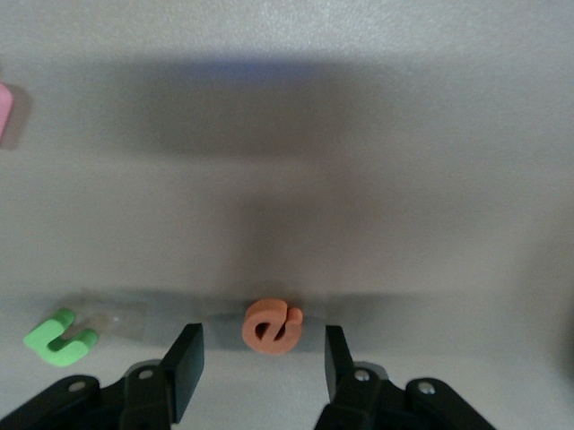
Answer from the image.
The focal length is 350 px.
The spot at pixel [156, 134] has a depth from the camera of 0.125m.
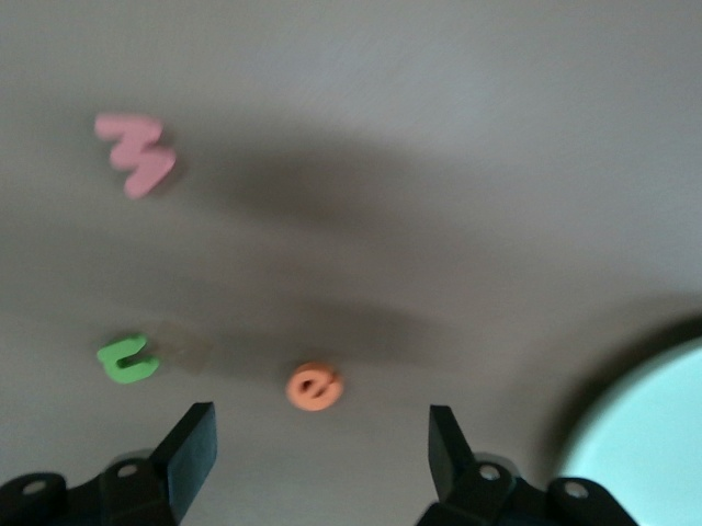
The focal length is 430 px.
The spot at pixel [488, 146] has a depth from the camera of 0.193m.
